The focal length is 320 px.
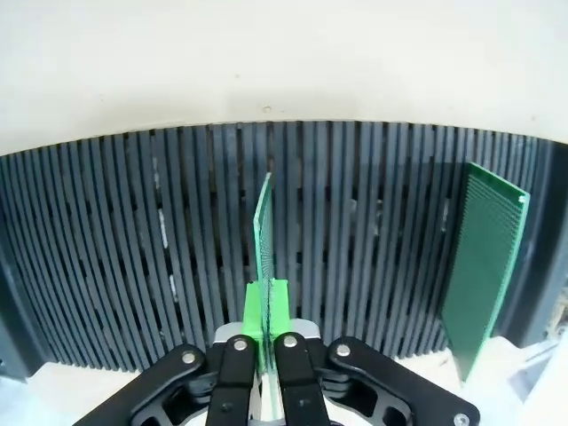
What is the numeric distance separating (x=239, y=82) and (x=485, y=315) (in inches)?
7.48

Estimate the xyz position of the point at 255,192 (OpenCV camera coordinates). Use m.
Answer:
(-0.016, -0.015, 0.174)

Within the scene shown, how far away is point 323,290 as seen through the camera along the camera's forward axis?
201 mm

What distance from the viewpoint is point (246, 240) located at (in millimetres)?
186

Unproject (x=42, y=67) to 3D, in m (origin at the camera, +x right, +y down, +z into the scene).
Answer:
(-0.163, -0.103, 0.153)

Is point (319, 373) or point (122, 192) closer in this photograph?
point (319, 373)

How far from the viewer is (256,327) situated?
0.11 m

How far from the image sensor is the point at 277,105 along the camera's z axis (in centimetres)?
18.0

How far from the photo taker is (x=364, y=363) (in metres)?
0.09

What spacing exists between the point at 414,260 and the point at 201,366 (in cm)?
15.3

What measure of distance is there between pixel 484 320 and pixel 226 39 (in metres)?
0.21

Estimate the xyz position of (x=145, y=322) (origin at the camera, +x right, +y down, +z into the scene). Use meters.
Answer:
(-0.094, 0.069, 0.195)

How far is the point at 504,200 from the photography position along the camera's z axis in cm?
13.3

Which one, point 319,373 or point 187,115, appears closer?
point 319,373

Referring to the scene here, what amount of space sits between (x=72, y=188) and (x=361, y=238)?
17.7 cm

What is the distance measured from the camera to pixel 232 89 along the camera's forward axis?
17.4 cm

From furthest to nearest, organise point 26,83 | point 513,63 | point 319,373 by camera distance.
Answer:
point 513,63 → point 26,83 → point 319,373

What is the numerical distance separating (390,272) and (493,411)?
0.45 m

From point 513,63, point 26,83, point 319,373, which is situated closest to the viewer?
point 319,373

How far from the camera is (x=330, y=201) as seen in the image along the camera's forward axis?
0.591 ft

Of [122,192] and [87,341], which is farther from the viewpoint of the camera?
[87,341]

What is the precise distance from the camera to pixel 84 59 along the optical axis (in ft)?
0.52

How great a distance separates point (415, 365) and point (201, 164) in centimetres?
25.4
